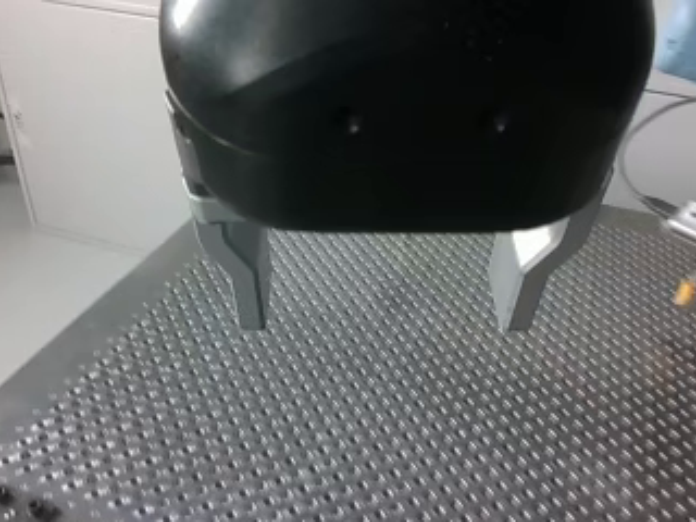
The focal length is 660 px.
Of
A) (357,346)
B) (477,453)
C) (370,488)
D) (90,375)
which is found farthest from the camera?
(357,346)

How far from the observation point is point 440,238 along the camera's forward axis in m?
0.813

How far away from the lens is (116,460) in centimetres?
50.4

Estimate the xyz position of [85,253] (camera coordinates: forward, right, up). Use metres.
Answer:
(1.919, -0.764, 0.022)

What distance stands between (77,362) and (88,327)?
49 millimetres

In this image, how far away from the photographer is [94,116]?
1.709 m

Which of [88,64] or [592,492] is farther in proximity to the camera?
[88,64]

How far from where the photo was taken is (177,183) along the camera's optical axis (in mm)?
1734

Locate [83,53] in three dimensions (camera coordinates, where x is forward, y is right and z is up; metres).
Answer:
(1.618, -0.642, 0.505)

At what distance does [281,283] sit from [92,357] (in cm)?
20.7

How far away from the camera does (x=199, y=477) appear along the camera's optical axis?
498 mm

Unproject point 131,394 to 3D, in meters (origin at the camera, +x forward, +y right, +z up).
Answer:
(0.562, -0.186, -0.115)

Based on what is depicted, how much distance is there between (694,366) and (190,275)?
20.37 inches

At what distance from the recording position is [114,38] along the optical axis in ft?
5.147

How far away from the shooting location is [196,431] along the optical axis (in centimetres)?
53.4

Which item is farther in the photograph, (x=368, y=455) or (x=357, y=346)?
(x=357, y=346)

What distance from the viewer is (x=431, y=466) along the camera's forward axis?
20.49 inches

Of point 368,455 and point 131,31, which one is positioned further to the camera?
point 131,31

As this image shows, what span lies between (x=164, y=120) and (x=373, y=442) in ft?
4.267

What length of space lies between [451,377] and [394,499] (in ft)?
0.487

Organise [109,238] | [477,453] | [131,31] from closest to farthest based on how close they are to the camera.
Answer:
[477,453] → [131,31] → [109,238]

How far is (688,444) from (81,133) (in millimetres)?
1625

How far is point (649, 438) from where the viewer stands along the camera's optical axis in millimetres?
562
